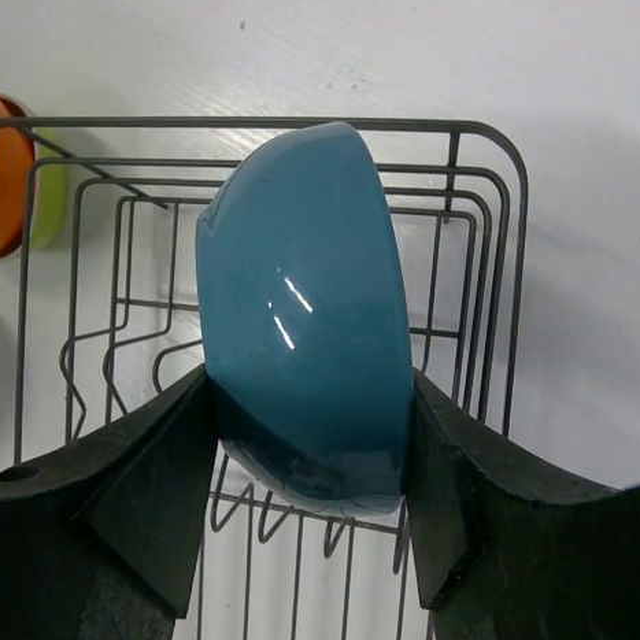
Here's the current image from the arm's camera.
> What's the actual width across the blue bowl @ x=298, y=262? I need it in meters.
About 0.049 meters.
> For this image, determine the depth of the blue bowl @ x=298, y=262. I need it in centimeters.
About 11.7 centimeters.
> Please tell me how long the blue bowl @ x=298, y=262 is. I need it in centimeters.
About 9.6 centimeters.
